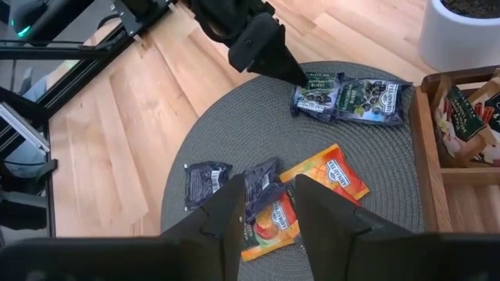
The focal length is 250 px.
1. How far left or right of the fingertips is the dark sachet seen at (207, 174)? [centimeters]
left 6.7 cm
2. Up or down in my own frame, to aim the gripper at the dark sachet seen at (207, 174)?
down
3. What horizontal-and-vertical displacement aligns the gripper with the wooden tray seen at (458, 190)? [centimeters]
right 17.9 cm and down 6.4 cm
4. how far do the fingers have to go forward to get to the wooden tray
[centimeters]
10.0 cm
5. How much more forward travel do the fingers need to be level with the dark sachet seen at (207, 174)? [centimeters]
21.4 cm
